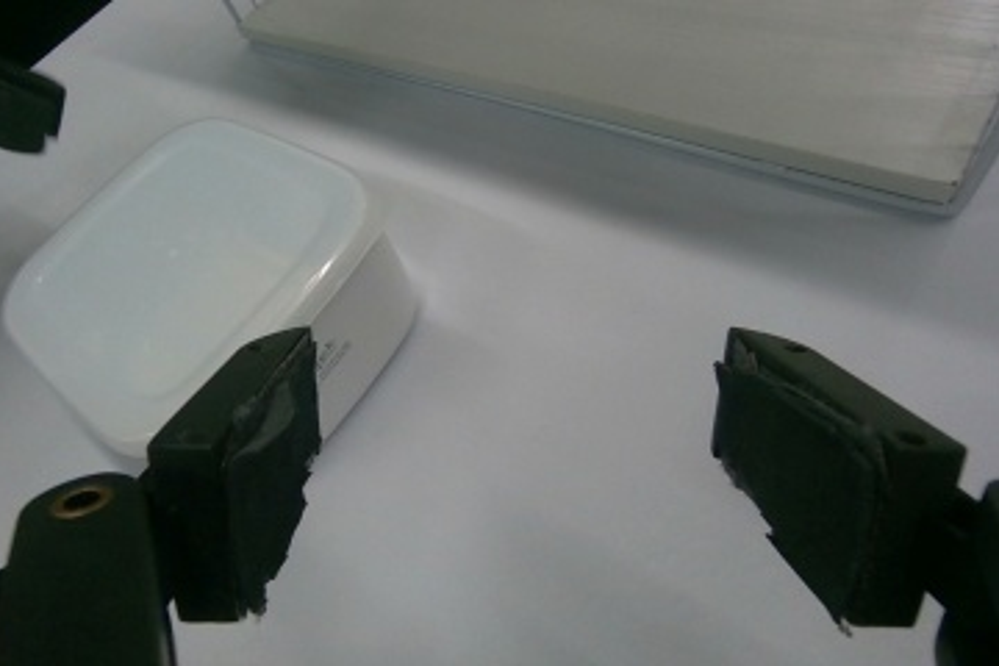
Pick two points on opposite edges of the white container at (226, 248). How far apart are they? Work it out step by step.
Physical size ≈ 11.2 cm
Edge pixels: (95, 431), (350, 176)
Apparent size = √((350 − 95)² + (431 − 176)²) = 361 px
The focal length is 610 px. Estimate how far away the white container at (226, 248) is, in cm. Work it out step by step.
Depth = focal length × physical size ÷ apparent size = 610 × 11.2 ÷ 361 = 18.9 cm
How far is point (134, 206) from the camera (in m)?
0.225
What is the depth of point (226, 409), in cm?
7.4
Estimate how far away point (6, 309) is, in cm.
21.3
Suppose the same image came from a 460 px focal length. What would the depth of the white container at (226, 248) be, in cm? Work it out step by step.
Depth = focal length × physical size ÷ apparent size = 460 × 11.2 ÷ 361 = 14.3 cm
